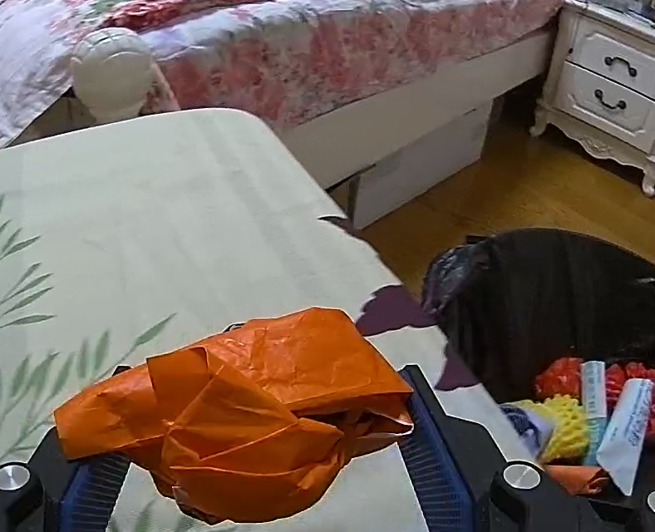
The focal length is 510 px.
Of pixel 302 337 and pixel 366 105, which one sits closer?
pixel 302 337

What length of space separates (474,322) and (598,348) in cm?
15.3

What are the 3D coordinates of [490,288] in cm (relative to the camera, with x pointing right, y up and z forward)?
(12.2, -1.7, 37.0)

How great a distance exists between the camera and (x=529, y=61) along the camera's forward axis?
60.92 inches

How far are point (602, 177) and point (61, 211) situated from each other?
185.0 centimetres

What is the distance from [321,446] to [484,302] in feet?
0.991

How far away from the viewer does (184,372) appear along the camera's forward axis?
0.081 metres

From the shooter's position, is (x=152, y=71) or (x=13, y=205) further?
(x=152, y=71)

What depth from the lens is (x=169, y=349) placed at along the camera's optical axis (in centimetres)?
19.7

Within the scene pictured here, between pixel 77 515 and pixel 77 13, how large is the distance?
25.79 inches

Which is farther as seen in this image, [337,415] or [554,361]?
[554,361]

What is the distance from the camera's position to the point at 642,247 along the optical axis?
4.533 feet

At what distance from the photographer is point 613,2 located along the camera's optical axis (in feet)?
4.785

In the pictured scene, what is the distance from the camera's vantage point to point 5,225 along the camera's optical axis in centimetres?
24.2

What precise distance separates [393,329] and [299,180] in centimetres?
12.0

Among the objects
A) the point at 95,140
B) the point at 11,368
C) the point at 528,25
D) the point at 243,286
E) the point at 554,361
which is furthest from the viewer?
the point at 528,25

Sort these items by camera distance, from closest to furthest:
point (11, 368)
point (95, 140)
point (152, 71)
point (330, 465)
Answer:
point (330, 465)
point (11, 368)
point (95, 140)
point (152, 71)

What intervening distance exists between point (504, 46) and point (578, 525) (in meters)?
1.489

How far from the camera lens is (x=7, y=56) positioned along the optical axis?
512mm

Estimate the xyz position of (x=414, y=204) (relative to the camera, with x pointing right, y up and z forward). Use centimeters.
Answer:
(24.4, 16.9, 141.6)

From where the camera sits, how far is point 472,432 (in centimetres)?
9.1

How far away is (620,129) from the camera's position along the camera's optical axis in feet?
5.149

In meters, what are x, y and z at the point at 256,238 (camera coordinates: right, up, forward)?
(-0.035, 0.014, 0.255)
